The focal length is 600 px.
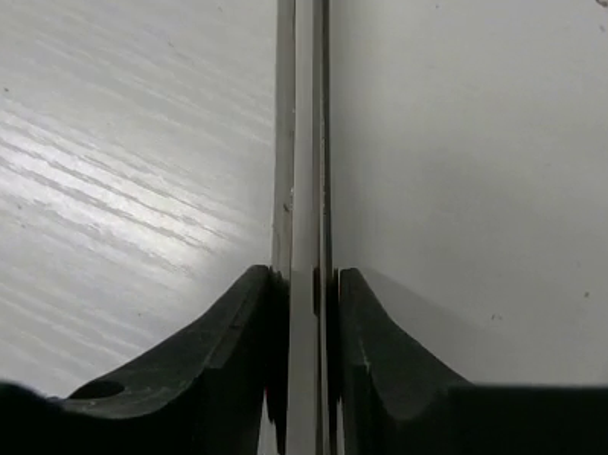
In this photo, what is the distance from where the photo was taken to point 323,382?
155 millimetres

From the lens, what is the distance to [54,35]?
0.155 meters

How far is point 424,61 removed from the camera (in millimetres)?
158

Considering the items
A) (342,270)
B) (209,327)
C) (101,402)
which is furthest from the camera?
(342,270)

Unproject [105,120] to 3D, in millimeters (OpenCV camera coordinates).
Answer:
(-51, -28, 156)

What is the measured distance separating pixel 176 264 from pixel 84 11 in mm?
70

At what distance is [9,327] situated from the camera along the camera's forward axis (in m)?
0.155

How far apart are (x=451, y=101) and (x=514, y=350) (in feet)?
0.227

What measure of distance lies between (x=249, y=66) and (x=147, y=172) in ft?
0.127

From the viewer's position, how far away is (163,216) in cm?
15.6

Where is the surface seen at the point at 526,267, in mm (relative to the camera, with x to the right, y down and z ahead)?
(60, 11, 159)

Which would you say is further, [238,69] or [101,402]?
[238,69]

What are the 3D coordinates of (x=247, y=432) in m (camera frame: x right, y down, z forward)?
(-0.011, 0.041, 0.122)

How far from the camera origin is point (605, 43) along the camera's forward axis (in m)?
0.160

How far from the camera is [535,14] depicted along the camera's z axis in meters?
0.159

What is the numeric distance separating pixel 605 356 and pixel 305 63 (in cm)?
11.3

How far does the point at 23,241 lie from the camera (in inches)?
6.11

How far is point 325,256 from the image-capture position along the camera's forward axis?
0.156 meters

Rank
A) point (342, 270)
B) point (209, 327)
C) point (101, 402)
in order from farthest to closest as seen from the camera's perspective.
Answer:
point (342, 270) → point (209, 327) → point (101, 402)

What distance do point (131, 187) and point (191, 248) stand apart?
0.022 m

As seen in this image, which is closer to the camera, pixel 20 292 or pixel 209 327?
pixel 209 327

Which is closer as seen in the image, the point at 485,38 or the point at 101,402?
the point at 101,402

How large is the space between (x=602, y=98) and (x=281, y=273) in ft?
0.328
